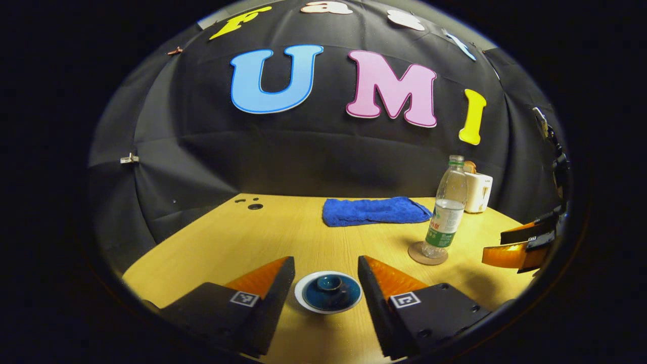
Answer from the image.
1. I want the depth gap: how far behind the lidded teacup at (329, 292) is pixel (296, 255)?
approximately 153 mm
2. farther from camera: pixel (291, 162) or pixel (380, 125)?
pixel (291, 162)
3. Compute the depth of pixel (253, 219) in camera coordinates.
approximately 443 mm
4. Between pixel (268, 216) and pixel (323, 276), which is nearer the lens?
pixel (323, 276)
